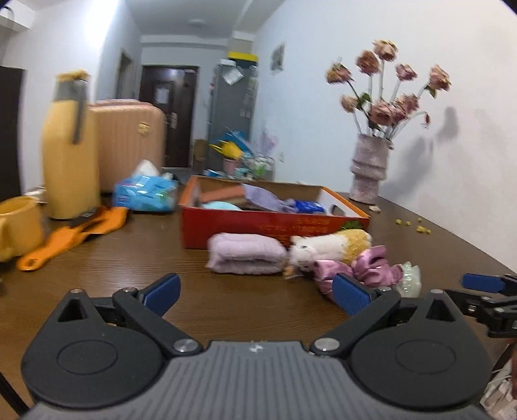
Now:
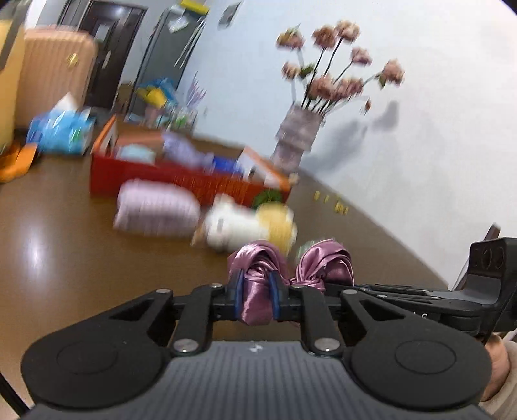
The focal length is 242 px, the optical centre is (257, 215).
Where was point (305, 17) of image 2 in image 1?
[346, 44]
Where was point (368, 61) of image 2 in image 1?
[413, 76]
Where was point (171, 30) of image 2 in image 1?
[229, 83]
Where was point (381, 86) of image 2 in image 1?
[433, 95]
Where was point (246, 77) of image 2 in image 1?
[311, 117]
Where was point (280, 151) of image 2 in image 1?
[358, 184]
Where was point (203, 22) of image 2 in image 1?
[254, 70]
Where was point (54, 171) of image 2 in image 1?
[145, 227]
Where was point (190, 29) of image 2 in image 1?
[246, 80]
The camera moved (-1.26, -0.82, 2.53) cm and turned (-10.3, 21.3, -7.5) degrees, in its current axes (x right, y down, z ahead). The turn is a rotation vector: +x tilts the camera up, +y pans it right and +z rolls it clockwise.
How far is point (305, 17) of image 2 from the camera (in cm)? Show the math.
Same point in image 1: (346, 44)
Lens distortion: too large to triangulate
Depth by eye ≈ 103.9 cm
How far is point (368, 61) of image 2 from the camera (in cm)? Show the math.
Same point in image 1: (413, 76)
Lens distortion: too large to triangulate
Depth by eye ≈ 54.2 cm
